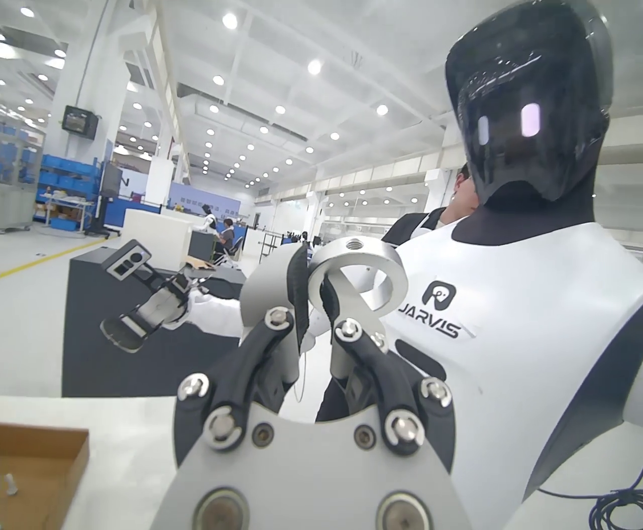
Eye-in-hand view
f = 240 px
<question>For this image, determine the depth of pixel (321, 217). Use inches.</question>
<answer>Approx. 300 in.</answer>
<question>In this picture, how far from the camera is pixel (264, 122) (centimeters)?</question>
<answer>Approx. 668 cm.</answer>
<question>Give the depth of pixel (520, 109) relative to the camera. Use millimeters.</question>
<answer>Approx. 233 mm.</answer>
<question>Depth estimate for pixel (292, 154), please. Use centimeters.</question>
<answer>Approx. 755 cm.</answer>
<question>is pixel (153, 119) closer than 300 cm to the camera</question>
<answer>No.</answer>
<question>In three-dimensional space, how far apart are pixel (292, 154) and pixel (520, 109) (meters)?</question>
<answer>Approx. 8.13 m.</answer>
